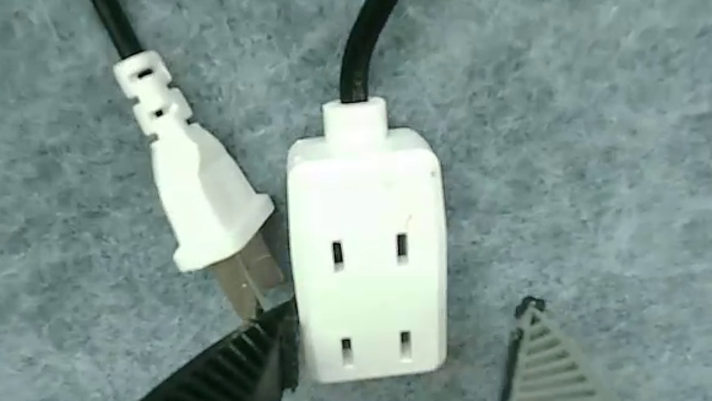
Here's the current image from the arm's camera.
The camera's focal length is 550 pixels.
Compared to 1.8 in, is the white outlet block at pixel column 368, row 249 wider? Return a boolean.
False
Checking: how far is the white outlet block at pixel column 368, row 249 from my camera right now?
The depth is 4 in.
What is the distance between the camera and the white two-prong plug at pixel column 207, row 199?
It's about 4 in away.
